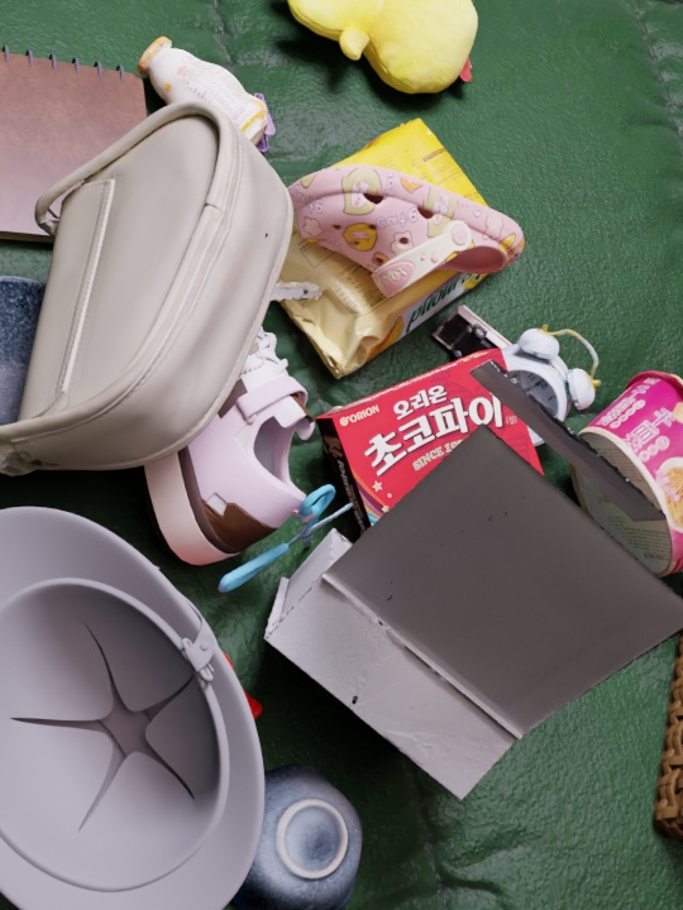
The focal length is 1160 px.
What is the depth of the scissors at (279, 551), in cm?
81.6
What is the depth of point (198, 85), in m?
0.920
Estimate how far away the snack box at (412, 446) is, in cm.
90.5
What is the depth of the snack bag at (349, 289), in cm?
98.6
